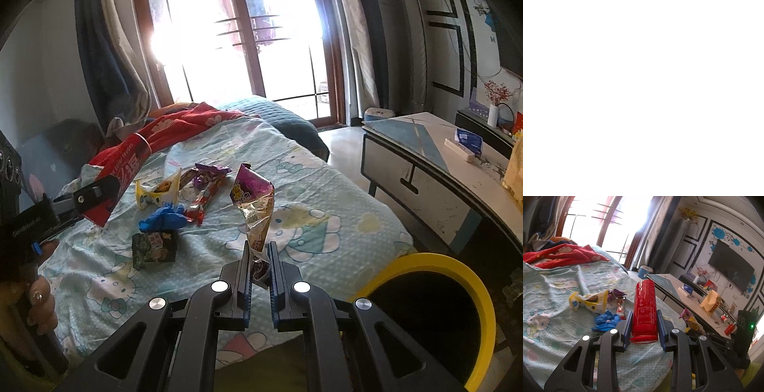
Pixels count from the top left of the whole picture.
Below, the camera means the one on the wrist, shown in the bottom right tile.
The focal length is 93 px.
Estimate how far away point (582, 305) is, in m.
0.209
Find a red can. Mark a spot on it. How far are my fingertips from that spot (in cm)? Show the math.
Where the fingertips would meet: pixel (643, 316), depth ≈ 13.1 cm
Red can: pixel (644, 307), depth ≈ 11.1 cm
Ahead = object depth − fingertip depth = 11.1 − 13.1 = -2.0 cm
Right of the fingertips ≈ 0.1 cm
Down from the fingertips ≈ -1.6 cm
Straight-line distance = √(ahead² + right² + down²) = √((-2.0)² + 0.1² + (-1.6)²) = 2.6 cm
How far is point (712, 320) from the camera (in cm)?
78.2
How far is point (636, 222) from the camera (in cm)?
161.0
